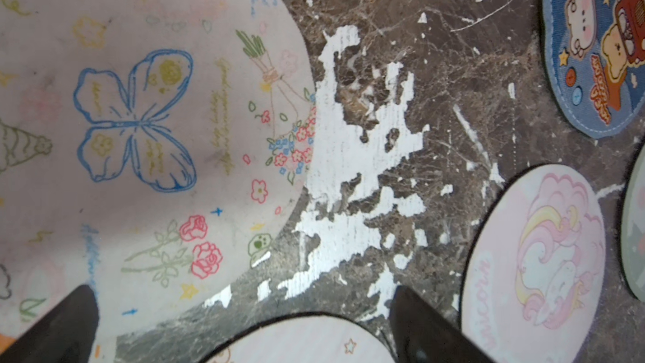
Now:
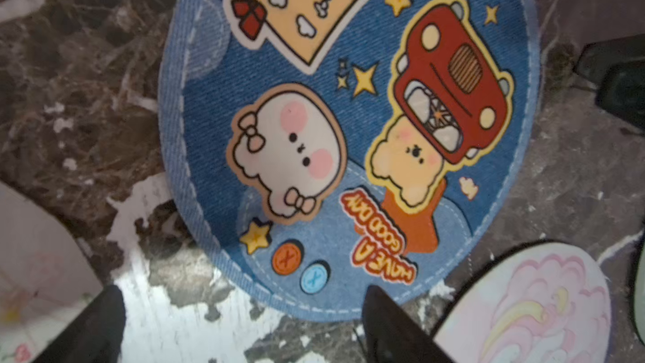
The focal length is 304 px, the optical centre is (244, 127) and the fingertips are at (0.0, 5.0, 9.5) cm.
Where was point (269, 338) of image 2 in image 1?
[394, 170]
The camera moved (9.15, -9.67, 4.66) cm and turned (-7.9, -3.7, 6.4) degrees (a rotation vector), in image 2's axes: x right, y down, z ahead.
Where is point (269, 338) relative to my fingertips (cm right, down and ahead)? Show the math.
Same point in image 1: (394, 170)
Lens distortion: small
Corrected for the turn = (394, 170) rotated by (7.9, 3.7, -6.4) degrees = (420, 110)
Shift in y = 110 - 338 = -228 px
Pixels from centre = 110 - 127 = -17 px
Depth = (focal length * move down - pixels from centre * move ahead) / shift = (304 * (-9.67) - (-17) * 4.66) / (-228) = (-2939.68 - (-79.22)) / (-228) = -2860.46 / (-228) = 12.5 cm
Right of the camera ≈ 1.0 cm
Down from the camera ≈ 8.1 cm
From the fingertips = (right, down, depth) - fingertips = (1.0, 8.1, 12.5) - (0.0, 5.0, 9.5) = (1.0, 3.1, 3.0) cm
Between the fingers? no
